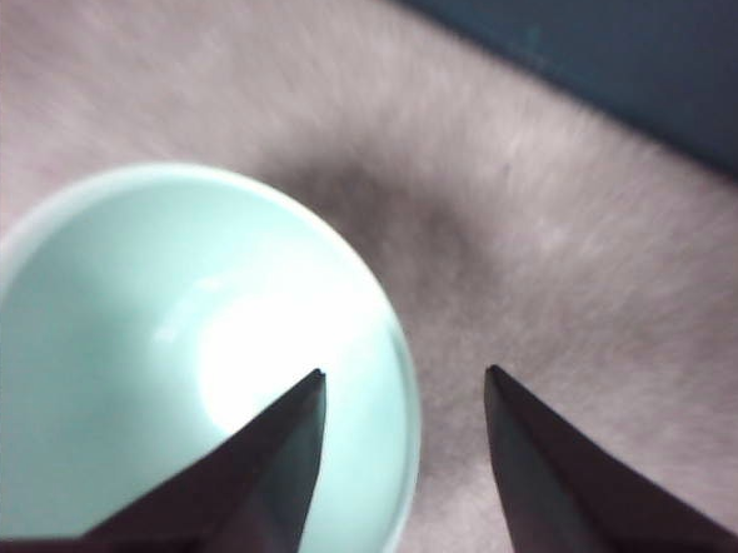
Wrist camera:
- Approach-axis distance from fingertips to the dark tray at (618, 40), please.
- 75 millimeters
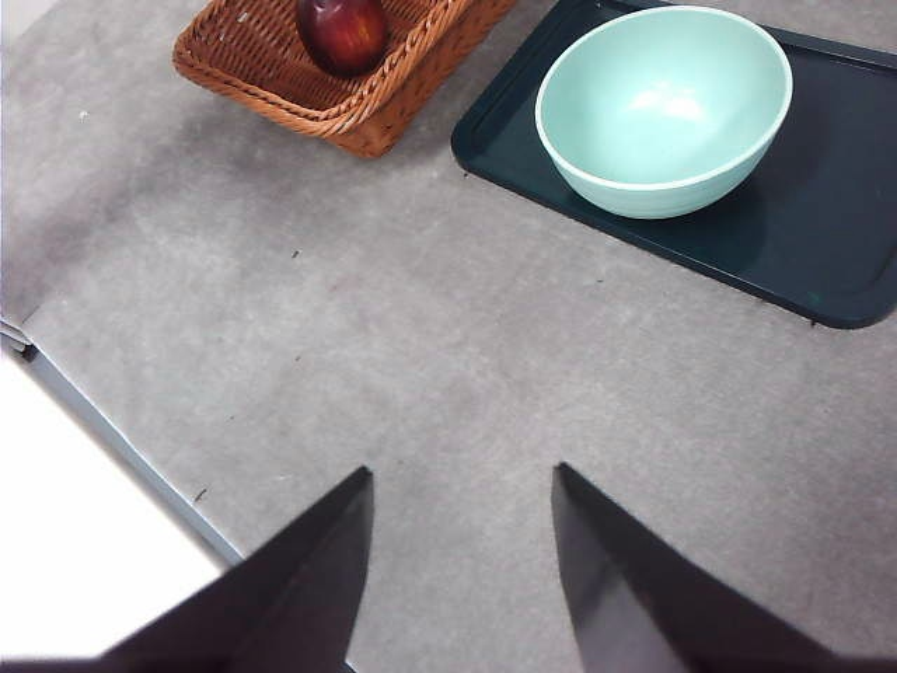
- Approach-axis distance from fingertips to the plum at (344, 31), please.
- 363 millimeters
